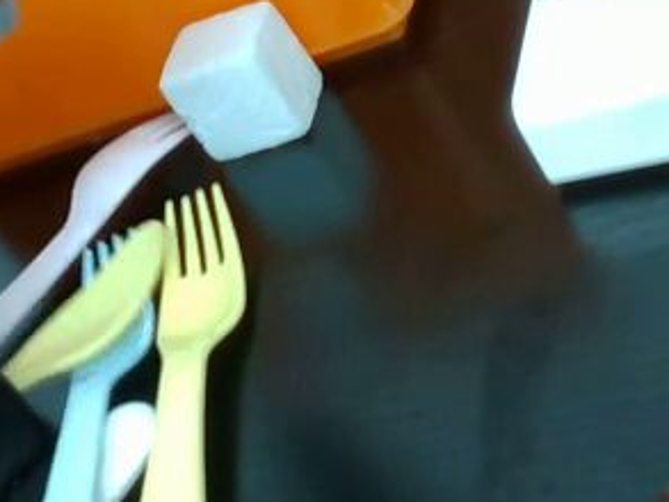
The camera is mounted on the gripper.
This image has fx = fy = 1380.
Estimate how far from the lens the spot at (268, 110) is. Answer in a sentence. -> The range from the camera to the spot at (268, 110) is 41.6 cm.
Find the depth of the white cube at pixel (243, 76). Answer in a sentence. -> The range from the camera to the white cube at pixel (243, 76) is 40.7 cm.
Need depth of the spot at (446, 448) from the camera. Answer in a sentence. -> The spot at (446, 448) has a depth from the camera of 31.4 cm.
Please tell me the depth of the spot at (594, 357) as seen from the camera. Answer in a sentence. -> Along the camera's viewing axis, the spot at (594, 357) is 31.2 cm out.
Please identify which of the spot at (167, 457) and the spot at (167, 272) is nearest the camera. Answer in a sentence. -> Of the spot at (167, 272) and the spot at (167, 457), the one nearer the lens is the spot at (167, 457).
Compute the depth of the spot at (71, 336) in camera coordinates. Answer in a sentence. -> The picture puts the spot at (71, 336) at a depth of 38.7 cm.
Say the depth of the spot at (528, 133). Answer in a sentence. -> The depth of the spot at (528, 133) is 34.0 cm.
